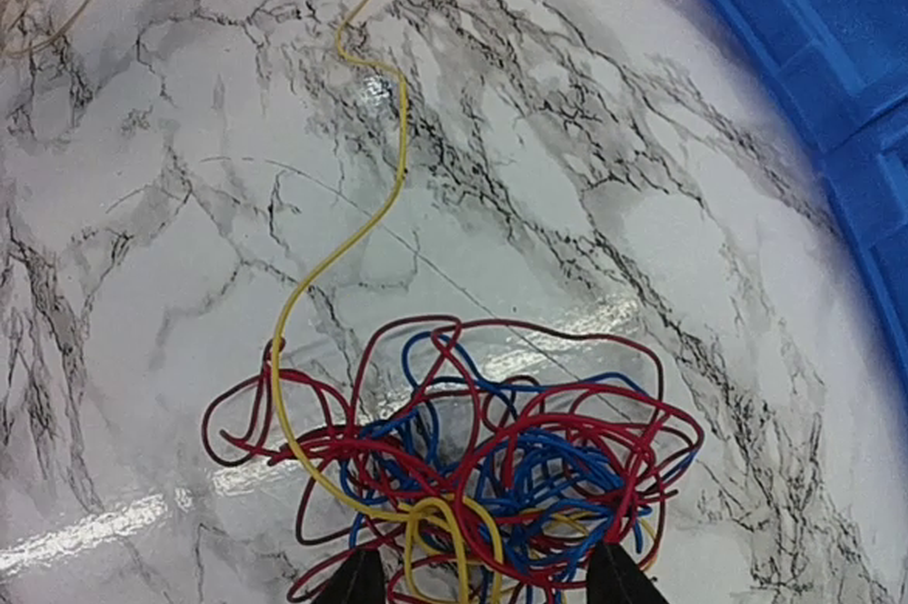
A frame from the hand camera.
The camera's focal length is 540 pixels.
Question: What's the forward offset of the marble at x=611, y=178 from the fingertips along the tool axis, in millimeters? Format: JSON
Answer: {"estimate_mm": 150}

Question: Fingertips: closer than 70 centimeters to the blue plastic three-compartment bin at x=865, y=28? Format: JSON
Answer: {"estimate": true}

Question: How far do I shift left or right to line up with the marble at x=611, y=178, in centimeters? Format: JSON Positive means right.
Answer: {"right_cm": 5}

